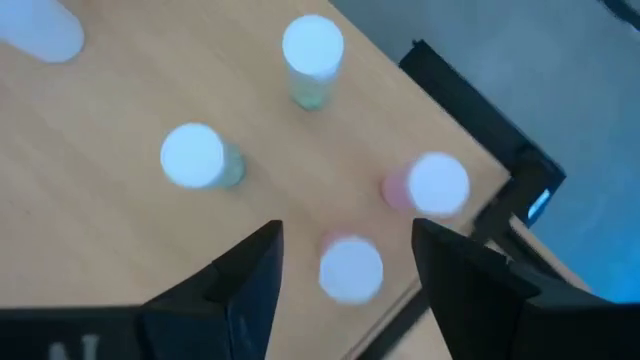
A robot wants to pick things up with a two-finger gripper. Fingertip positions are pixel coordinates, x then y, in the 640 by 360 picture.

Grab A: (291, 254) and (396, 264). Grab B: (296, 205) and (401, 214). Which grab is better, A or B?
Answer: A

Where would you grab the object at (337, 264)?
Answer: [[300, 281], [387, 234]]

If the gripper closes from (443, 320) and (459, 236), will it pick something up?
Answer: No

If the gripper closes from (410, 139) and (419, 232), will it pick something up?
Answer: Yes

